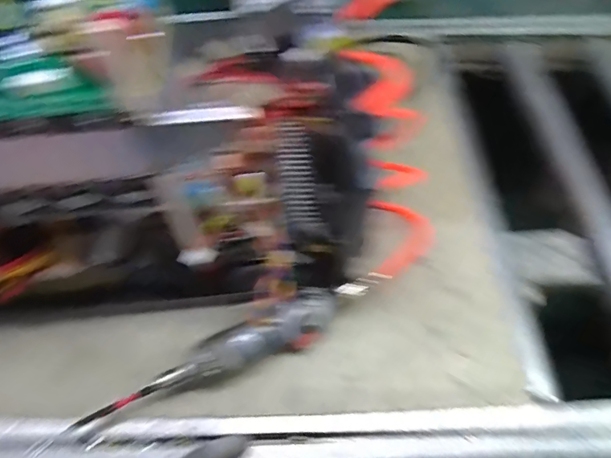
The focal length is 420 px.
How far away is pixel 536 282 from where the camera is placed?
0.678m

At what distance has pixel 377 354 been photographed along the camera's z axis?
0.432 meters

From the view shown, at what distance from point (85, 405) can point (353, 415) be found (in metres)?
0.261

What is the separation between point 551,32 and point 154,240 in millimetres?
778

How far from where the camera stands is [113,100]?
271 mm

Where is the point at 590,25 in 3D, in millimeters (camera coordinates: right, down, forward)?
(530, -379, 789)

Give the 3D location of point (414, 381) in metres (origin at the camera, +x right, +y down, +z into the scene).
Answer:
(0.106, 0.150, 0.415)

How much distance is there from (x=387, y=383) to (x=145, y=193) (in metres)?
0.288

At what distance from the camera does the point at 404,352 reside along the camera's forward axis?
1.413ft

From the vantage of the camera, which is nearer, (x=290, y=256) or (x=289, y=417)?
(x=289, y=417)

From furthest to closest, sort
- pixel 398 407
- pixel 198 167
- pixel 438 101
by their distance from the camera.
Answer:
pixel 438 101 → pixel 398 407 → pixel 198 167

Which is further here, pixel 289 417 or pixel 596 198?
pixel 596 198

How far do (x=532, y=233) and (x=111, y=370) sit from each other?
0.669 m

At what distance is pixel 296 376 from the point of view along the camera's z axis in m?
0.421

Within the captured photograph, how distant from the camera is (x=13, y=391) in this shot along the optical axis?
1.374 feet

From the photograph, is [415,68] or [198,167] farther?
[415,68]

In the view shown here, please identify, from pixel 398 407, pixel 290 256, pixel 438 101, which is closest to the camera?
pixel 398 407

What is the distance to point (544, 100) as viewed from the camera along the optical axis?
2.217 ft

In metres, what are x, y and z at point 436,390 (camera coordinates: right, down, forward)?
(0.127, 0.156, 0.409)

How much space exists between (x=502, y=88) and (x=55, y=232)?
0.697 m

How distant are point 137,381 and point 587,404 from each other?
44.4 cm

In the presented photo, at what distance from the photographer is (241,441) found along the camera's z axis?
0.342m

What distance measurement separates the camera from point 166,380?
0.395 m
